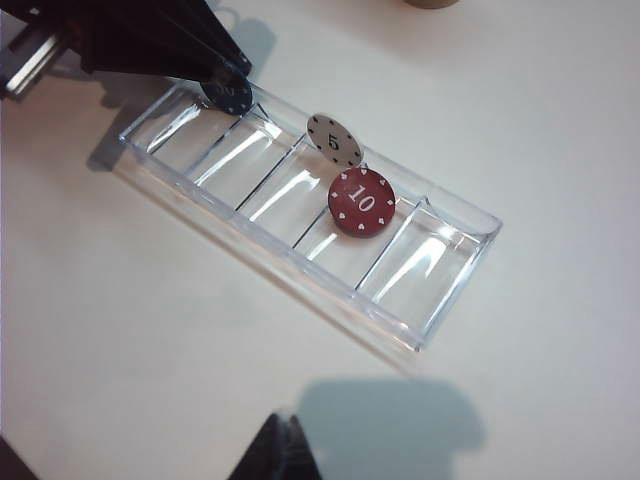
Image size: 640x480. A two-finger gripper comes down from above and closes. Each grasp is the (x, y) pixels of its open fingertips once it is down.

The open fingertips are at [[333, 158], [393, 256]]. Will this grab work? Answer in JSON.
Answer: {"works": false, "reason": "finger_hits_object"}

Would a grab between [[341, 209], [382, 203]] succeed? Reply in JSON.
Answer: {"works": false, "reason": "too_narrow"}

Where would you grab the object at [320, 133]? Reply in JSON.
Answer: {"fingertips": [[317, 176], [386, 161]]}

